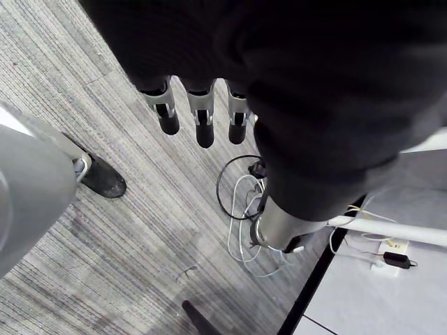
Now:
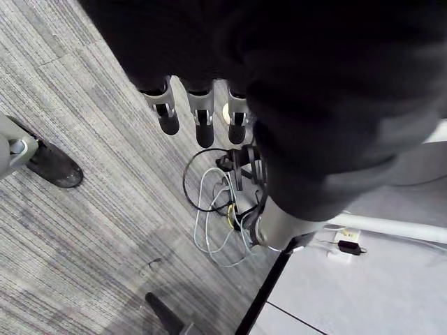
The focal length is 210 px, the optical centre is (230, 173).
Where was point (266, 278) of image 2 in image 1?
[302, 289]
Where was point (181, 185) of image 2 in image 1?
[215, 193]
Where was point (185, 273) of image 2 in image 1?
[220, 282]
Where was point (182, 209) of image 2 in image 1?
[216, 217]
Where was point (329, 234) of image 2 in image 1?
[372, 245]
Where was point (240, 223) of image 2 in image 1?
hidden
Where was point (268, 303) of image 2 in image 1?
[305, 316]
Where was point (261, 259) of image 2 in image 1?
[297, 270]
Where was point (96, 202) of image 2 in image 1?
[137, 211]
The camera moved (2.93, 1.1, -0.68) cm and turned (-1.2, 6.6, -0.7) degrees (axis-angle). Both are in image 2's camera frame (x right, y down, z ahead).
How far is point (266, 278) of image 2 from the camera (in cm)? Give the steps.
In image 1: (302, 289)
Lens distortion: small
Corrected for the turn = (302, 289) rotated by (1.2, -6.6, 0.7) degrees = (274, 281)
Disparity in x = 274 - 266 = 8 px, too small to triangulate
Estimated depth ≈ 88.1 cm
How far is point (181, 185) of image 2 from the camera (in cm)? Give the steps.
In image 1: (215, 193)
Lens distortion: small
Corrected for the turn = (215, 193) rotated by (1.2, -6.6, 0.7) degrees = (190, 188)
Disparity in x = 190 - 181 = 9 px, too small to triangulate
Estimated depth ≈ 65.4 cm
